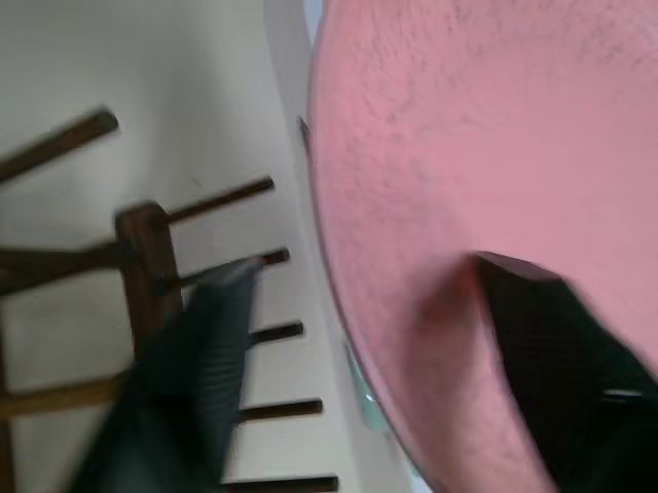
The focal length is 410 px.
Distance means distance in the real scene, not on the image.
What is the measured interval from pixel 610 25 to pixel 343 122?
0.401 feet

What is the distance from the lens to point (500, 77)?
5.04 inches

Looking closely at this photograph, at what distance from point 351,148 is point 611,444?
75 millimetres

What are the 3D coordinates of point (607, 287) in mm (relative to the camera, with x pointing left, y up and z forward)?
(-90, -13, 127)

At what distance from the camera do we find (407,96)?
11.1 cm

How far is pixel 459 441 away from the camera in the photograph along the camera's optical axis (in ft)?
0.30

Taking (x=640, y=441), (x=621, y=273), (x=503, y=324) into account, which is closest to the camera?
(x=640, y=441)

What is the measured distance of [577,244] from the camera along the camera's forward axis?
0.13 metres

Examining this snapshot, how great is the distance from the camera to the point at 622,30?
149mm

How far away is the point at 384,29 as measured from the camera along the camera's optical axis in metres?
0.11

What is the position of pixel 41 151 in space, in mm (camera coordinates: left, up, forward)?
(93, 31, 132)

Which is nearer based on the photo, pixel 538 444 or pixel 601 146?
pixel 538 444

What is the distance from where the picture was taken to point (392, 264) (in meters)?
0.10

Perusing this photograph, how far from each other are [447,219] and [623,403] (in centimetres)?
5.9

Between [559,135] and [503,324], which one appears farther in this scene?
[559,135]

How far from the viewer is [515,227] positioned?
0.389 ft

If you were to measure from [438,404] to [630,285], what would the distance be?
87 mm

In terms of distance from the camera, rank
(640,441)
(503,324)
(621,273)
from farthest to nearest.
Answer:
1. (621,273)
2. (503,324)
3. (640,441)

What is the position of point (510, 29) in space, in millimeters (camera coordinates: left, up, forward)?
(-61, 71, 132)

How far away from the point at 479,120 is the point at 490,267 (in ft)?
0.17

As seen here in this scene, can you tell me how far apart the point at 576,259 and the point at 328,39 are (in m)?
0.10

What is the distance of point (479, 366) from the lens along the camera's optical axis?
0.10 meters

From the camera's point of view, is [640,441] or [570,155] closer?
[640,441]
